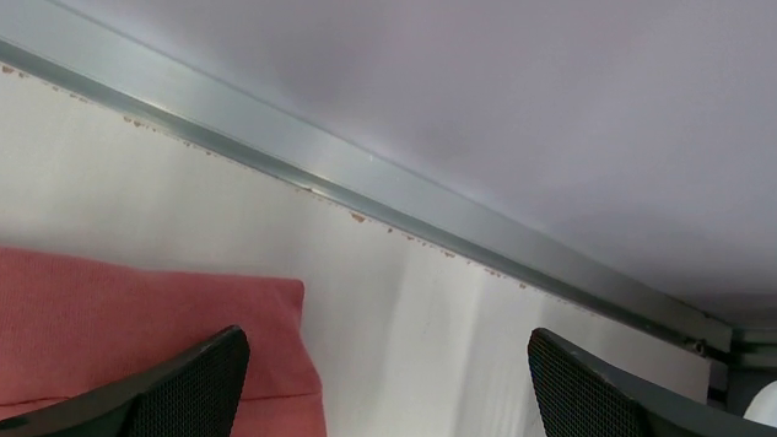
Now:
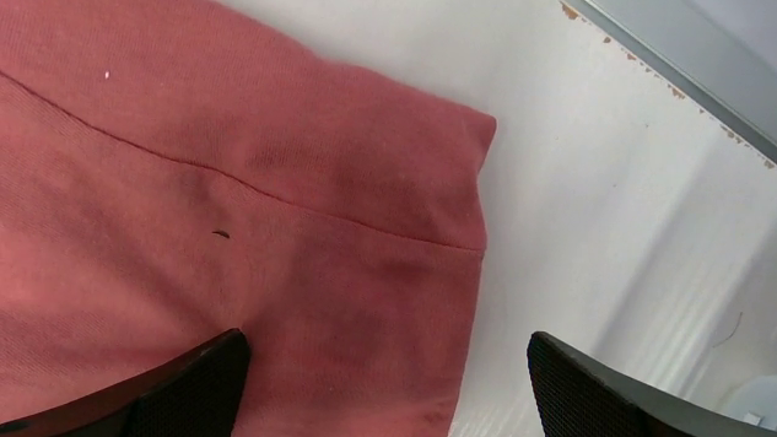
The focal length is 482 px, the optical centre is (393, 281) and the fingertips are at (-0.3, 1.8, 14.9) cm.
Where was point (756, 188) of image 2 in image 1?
[519, 304]
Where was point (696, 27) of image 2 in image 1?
[448, 202]
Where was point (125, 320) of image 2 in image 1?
out of view
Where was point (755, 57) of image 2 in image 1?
[490, 212]
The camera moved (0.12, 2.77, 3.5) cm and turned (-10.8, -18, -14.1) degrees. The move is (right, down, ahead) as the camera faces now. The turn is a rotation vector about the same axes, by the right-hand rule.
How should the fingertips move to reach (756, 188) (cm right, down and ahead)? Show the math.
Same point in image 1: (519, 304)
Lens distortion: small
Corrected for the turn = (519, 304) rotated by (10.8, 18, 14.1) degrees = (702, 265)
Shift in y = 265 − 188 = 77 px
Pixels from centre = 265 − 281 = -16 px
Depth = (focal length × move down − pixels from centre × move ahead) / shift = (482 × 2.77 − (-16) × 3.5) / 77 = (1335.14 − (-56)) / 77 = 1391.14 / 77 = 18.1 cm
Right of the camera ≈ 13.8 cm
Down from the camera ≈ -3.6 cm
From the fingertips = (right, down, depth) − fingertips = (13.8, -3.6, 18.1) − (-0.3, 1.8, 14.9) = (14.1, -5.4, 3.2) cm
Between the fingers? no
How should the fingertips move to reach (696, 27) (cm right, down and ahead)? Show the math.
Same point in image 1: (448, 202)
Lens distortion: small
Corrected for the turn = (448, 202) rotated by (10.8, 18, 14.1) degrees = (653, 131)
Shift in y = 131 − 27 = 104 px
Pixels from centre = 131 − 281 = -150 px
Depth = (focal length × move down − pixels from centre × move ahead) / shift = (482 × 2.77 − (-150) × 3.5) / 104 = (1335.14 − (-525)) / 104 = 1860.14 / 104 = 17.9 cm
Right of the camera ≈ 11.4 cm
Down from the camera ≈ -9.6 cm
From the fingertips = (right, down, depth) − fingertips = (11.4, -9.6, 17.9) − (-0.3, 1.8, 14.9) = (11.7, -11.4, 3.0) cm
Between the fingers? no
